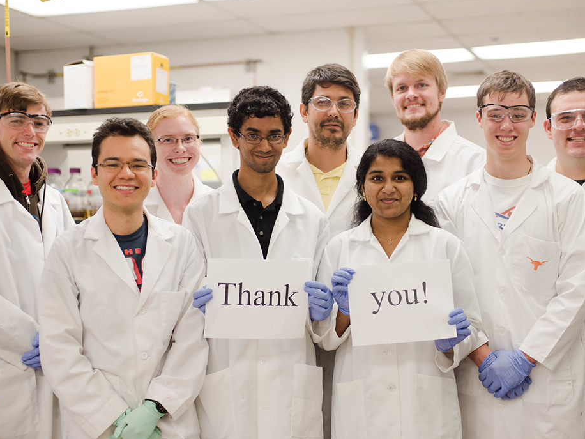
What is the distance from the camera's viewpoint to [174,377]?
64.7 inches

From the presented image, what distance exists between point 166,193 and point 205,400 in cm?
110

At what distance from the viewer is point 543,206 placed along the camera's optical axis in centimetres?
188

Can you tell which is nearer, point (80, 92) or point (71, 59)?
point (80, 92)

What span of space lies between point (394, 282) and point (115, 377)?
2.98 feet

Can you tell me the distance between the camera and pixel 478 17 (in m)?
4.76

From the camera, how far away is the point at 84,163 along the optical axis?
396cm

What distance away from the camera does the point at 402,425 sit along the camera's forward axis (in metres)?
1.69

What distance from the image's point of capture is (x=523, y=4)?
14.4 ft

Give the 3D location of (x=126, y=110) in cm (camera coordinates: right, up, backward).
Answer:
(-111, 73, -359)

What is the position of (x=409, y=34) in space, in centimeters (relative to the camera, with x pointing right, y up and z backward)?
(113, 180, -526)

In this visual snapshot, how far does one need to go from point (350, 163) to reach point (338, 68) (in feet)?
1.33

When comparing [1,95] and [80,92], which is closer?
[1,95]

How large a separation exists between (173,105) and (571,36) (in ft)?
14.8

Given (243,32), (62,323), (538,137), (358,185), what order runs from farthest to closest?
(538,137) → (243,32) → (358,185) → (62,323)

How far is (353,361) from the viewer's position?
177 centimetres

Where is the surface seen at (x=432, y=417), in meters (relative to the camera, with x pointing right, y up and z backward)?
(0.44, -0.62, -1.68)

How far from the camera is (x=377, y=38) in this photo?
17.6ft

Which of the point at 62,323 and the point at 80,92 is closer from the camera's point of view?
the point at 62,323

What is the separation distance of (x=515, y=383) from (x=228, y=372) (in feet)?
3.09

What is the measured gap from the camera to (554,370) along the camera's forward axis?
1.79 metres

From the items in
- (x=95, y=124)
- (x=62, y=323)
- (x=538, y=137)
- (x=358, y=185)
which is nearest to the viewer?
(x=62, y=323)

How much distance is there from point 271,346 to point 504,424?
837 millimetres
